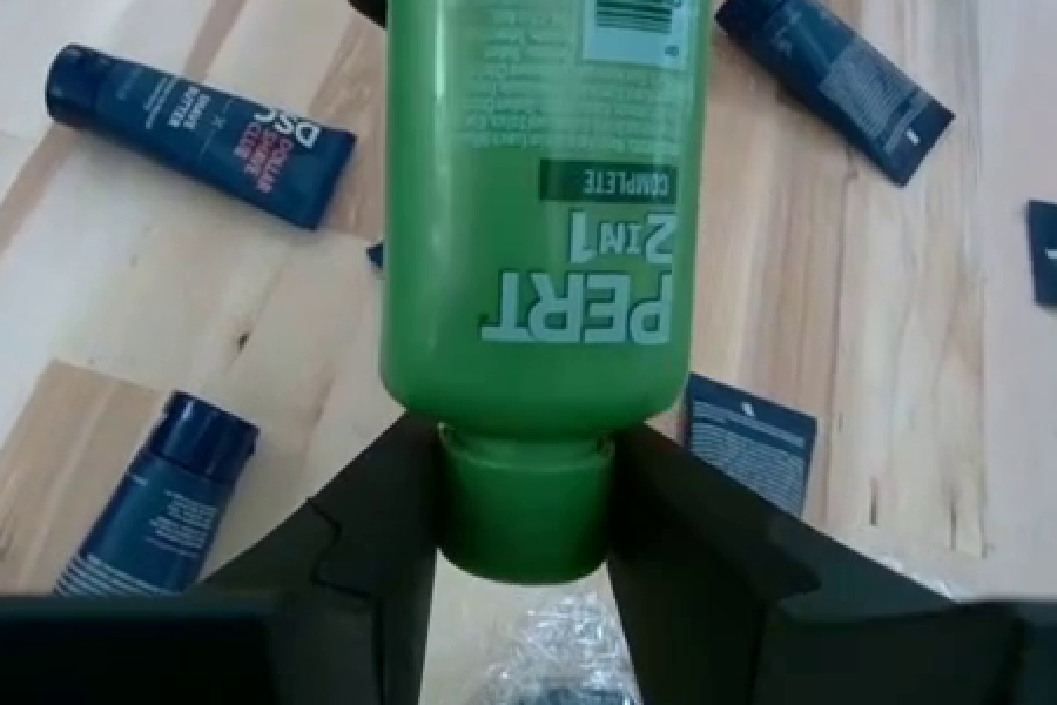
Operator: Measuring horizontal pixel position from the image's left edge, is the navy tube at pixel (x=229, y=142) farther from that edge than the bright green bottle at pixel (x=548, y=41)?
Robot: No
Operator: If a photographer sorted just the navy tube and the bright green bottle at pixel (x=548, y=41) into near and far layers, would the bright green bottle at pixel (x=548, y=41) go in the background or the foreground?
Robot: The foreground
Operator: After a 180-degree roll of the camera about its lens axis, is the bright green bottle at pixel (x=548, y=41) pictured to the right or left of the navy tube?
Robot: Left
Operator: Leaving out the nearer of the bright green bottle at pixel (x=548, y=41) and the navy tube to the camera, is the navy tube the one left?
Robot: Yes
